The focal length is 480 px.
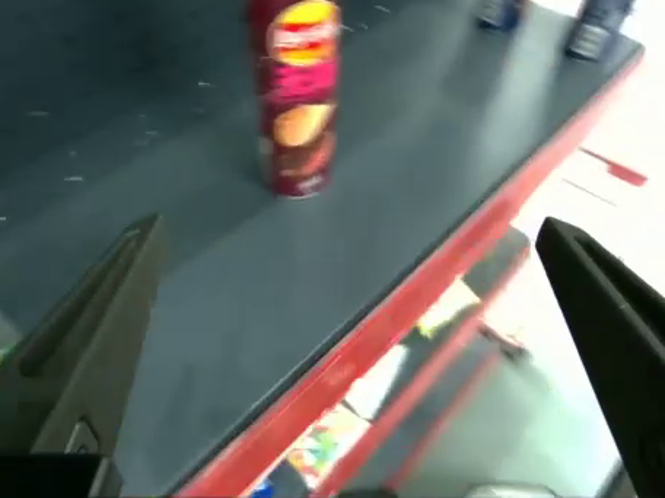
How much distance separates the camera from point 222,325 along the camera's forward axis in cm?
36.3

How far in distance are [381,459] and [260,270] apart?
2.726 feet

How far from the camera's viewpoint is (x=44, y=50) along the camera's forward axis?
1.208ft

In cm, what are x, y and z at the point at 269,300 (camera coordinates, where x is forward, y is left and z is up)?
(37.8, 5.1, -4.2)

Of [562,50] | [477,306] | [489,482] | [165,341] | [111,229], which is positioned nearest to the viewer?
[165,341]

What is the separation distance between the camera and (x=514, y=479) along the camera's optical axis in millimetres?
1187

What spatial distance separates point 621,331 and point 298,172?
1.150ft

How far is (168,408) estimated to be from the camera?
1.056 feet

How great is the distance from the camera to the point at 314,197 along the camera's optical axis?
1.475 ft

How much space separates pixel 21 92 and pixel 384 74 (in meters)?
0.385

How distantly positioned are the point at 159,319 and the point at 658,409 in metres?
0.342

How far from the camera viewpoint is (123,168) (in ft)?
1.563

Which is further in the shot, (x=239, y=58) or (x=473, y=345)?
(x=473, y=345)

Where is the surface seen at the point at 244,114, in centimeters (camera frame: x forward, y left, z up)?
(53.2, 10.0, 15.0)

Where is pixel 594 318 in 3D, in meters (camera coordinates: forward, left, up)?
(0.103, -0.056, -0.015)

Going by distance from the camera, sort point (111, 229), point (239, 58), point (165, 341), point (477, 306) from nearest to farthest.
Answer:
point (165, 341), point (111, 229), point (239, 58), point (477, 306)

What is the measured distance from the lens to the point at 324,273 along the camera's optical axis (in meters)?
0.394

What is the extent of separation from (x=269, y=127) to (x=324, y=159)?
0.058 meters

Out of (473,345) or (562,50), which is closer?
(562,50)

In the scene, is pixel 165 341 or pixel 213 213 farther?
pixel 213 213

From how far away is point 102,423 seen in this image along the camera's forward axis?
8.4 centimetres

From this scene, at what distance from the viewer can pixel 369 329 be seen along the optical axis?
36.7 centimetres

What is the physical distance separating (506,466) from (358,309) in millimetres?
1070
